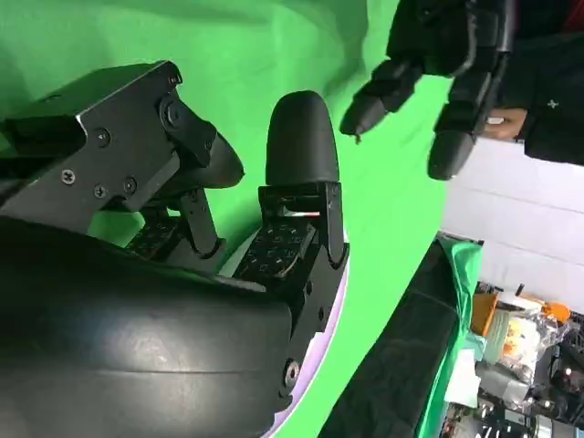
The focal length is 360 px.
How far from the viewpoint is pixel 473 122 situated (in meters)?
0.243
